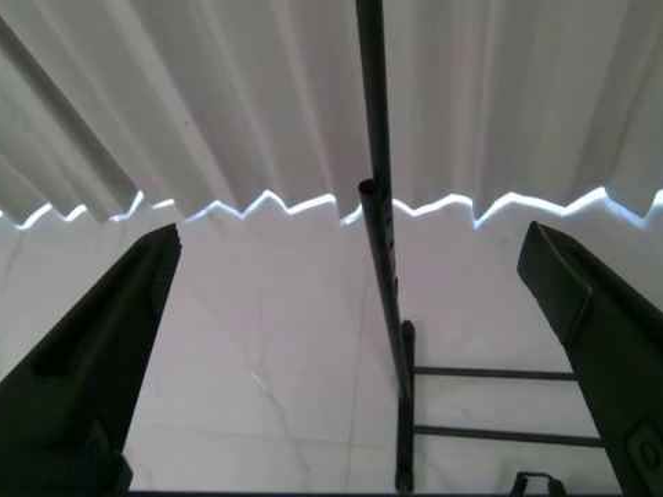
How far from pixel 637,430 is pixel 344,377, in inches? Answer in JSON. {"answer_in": 39.5}
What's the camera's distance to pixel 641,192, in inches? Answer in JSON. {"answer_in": 47.2}
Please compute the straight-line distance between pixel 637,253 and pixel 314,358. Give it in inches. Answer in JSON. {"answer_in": 34.6}
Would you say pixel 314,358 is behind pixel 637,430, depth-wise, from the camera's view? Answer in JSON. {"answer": true}
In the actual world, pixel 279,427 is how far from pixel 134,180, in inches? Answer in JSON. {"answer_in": 35.4}
